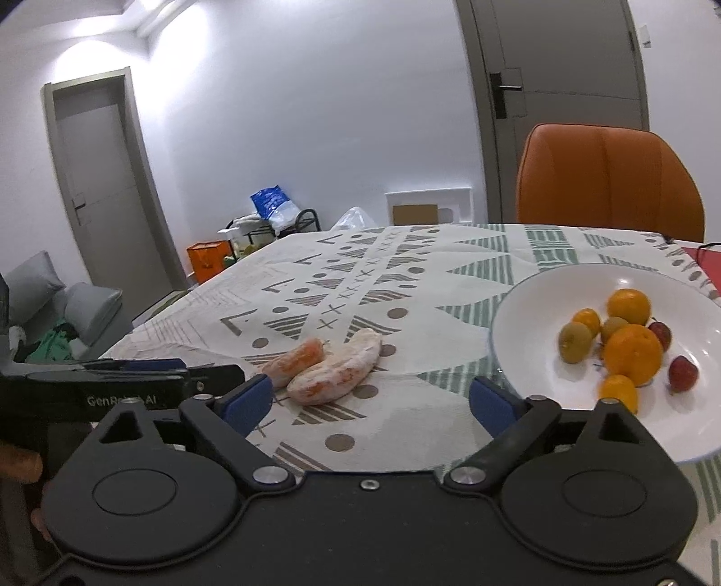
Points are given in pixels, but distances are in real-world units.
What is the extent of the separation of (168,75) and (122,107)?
0.465m

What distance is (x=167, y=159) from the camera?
224.1 centimetres

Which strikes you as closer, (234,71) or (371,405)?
(371,405)

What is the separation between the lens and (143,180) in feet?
6.949

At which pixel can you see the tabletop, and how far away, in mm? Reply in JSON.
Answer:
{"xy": [406, 419], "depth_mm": 202}

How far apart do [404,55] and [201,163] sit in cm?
163.2

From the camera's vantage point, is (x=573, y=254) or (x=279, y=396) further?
(x=573, y=254)

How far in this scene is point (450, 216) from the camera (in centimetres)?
167.0

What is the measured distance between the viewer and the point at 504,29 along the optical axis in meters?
1.103

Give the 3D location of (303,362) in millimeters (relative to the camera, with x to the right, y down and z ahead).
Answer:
(-52, 50, 254)

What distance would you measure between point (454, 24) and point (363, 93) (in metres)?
0.612

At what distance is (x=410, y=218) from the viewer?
1.736 metres

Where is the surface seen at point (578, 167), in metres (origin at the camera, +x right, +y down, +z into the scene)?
(0.446, -0.278, 0.582)

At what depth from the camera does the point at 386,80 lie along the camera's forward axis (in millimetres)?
1451

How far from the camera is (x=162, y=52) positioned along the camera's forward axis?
1730mm

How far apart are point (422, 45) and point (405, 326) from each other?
1.623m

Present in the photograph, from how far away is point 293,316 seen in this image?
0.332 m

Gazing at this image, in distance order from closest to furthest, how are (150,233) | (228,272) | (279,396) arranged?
1. (279,396)
2. (228,272)
3. (150,233)
